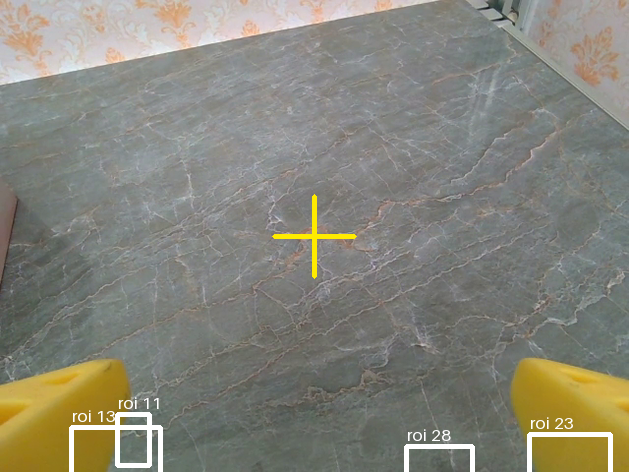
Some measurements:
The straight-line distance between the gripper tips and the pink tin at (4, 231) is 23 cm.
